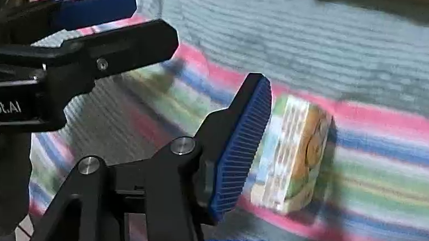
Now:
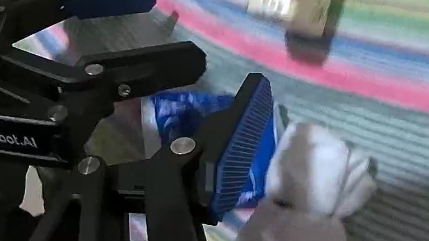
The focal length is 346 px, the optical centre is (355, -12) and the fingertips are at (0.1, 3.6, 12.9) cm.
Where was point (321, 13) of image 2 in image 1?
[308, 195]
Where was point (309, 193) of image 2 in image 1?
out of view
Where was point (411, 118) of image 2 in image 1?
out of view
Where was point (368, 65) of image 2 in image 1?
[347, 229]
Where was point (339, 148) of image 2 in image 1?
out of view
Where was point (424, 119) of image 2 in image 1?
out of view
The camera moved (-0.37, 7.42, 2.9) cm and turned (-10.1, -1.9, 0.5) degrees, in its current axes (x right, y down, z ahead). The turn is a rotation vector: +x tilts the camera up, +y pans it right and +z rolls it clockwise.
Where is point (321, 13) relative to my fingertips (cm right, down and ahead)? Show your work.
In image 1: (308, 195)
Lens distortion: too large to triangulate
Depth by eye: about 15.9 cm
Right of the camera = (x - centre x) * depth / focal length = (321 - 355) * 15.9 / 346 = -1.6 cm
Down from the camera = (y - centre y) * depth / focal length = (13 - (-12)) * 15.9 / 346 = 1.1 cm
From the fingertips = (right, down, depth) - fingertips = (-1.6, 1.1, 15.9) - (0.1, 3.6, 12.9) = (-1.7, -2.5, 3.0) cm
Between the fingers? no
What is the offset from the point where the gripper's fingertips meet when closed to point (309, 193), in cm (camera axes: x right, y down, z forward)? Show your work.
In image 1: out of view, so can't triangulate
Depth by eye: about 12.4 cm
Right of the camera: about -1.9 cm
Down from the camera: about 8.5 cm
From the fingertips = (right, down, depth) - fingertips = (-1.9, 8.5, 12.4) - (0.1, 3.6, 12.9) = (-2.0, 4.9, -0.5) cm
Between the fingers? no
